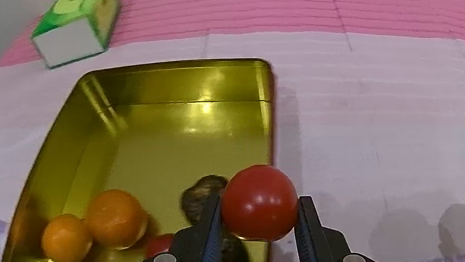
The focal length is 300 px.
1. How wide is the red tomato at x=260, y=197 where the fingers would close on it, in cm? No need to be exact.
Around 3 cm
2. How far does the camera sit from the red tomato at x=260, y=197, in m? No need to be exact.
Around 0.10 m
